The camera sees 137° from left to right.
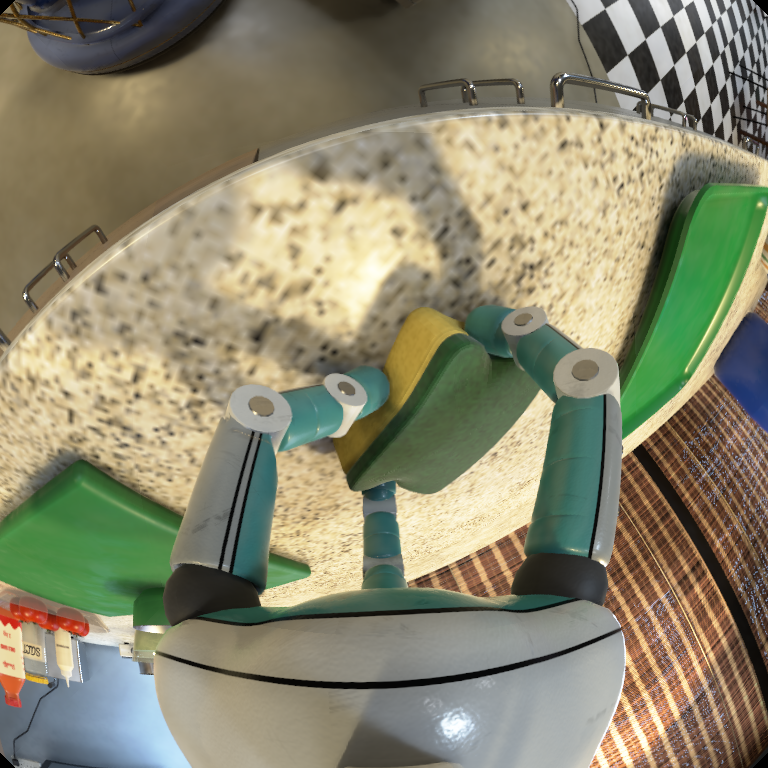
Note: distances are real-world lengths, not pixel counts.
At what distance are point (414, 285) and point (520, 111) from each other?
78 mm

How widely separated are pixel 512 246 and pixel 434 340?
0.054 metres

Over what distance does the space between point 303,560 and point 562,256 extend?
1.089ft

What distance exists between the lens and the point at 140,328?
8.4cm

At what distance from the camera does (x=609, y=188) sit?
0.105 meters

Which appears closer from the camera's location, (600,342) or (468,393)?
(468,393)

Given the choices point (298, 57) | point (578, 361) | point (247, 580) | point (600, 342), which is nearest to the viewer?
point (247, 580)

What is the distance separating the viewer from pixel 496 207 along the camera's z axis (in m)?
0.100

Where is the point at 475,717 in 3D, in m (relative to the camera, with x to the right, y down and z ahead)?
(0.008, 0.029, 0.016)

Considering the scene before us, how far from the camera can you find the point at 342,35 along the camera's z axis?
50.4 cm

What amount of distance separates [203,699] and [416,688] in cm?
2.8

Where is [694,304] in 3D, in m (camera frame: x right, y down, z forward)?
(0.339, -0.087, 0.226)

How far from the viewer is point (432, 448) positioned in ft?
0.439

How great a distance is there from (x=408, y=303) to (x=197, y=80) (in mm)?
991

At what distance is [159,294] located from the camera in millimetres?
80

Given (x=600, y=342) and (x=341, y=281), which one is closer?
(x=341, y=281)

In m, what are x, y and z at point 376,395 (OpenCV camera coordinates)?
(-0.003, 0.004, 0.119)

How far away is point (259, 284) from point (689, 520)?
1.701 m

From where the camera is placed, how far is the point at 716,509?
80.9 centimetres

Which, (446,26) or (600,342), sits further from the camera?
(446,26)

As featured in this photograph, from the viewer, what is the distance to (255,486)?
0.061 metres

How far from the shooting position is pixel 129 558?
0.506 feet

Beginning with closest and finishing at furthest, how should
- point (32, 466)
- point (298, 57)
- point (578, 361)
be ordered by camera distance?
1. point (578, 361)
2. point (32, 466)
3. point (298, 57)
